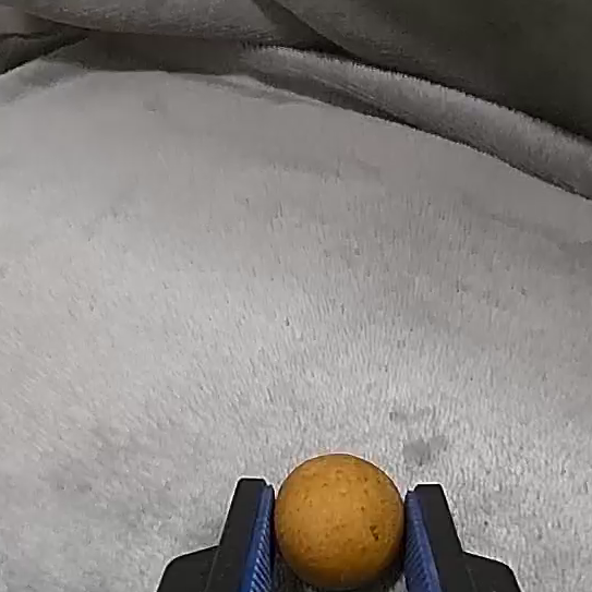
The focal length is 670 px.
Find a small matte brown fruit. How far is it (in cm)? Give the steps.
Location: (340, 512)
Opposite edges: (338, 454), (338, 590)
Size in pixels = 590 − 454 = 136 px
Actual size ≈ 2.4 cm
Distance = focal length × actual size ÷ size in pixels = 670 × 2.4 ÷ 136 = 11.8 cm
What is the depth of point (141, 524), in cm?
13.8
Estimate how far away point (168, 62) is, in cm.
26.2
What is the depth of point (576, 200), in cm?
17.6
